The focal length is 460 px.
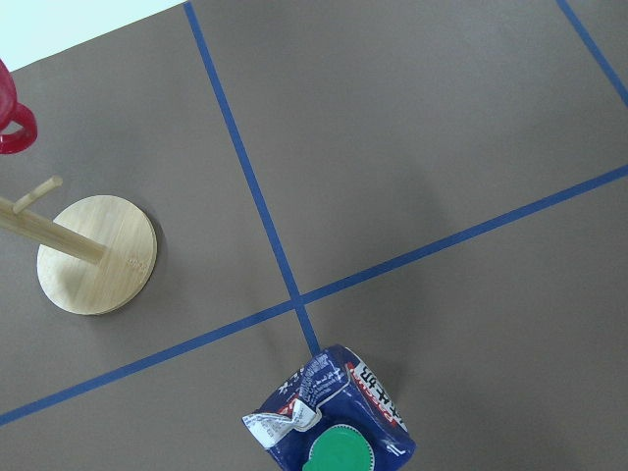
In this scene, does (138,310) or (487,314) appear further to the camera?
(138,310)

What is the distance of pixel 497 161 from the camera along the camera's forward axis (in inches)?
18.47

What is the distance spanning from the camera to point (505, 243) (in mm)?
447

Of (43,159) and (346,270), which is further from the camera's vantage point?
(43,159)

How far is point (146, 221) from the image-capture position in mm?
476

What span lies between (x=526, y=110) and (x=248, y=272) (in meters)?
0.34

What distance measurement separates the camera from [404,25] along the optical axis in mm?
522

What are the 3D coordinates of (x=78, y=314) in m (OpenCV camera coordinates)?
(-0.242, 0.078, 0.467)

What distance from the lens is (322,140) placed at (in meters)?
0.49

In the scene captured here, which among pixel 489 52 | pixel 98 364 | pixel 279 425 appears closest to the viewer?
pixel 279 425

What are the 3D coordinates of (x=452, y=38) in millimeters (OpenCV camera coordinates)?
(155, -224, 512)

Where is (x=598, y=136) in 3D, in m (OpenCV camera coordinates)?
(0.290, -0.104, 0.466)

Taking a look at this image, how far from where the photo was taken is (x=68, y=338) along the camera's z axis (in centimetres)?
46.3

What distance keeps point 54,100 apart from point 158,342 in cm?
32.0

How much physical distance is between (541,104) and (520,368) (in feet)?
0.90

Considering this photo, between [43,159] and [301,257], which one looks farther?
[43,159]

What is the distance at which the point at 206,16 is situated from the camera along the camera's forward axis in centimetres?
55.1

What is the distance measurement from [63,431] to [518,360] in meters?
0.44

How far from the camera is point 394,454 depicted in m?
0.24

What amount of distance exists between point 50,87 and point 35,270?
0.733 ft

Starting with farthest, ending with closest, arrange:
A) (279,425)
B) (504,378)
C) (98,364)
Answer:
1. (98,364)
2. (504,378)
3. (279,425)

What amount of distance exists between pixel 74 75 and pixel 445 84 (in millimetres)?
436

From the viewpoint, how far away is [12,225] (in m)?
0.35
